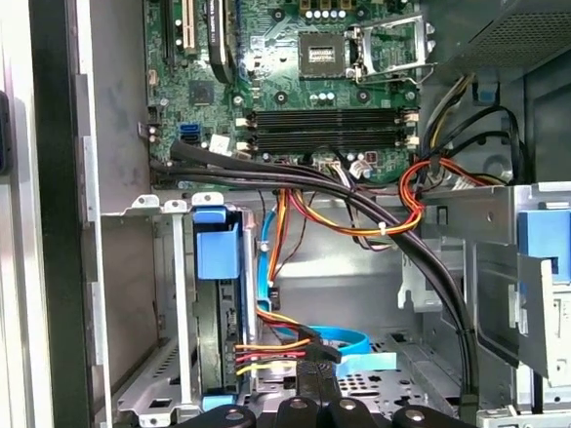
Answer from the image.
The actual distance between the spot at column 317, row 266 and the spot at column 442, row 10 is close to 0.244 m.
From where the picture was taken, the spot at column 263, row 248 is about 0.293 m away.
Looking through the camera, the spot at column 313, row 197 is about 0.365 m away.
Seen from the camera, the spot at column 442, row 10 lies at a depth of 0.309 m.
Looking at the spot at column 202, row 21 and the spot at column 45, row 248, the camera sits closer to the spot at column 45, row 248.
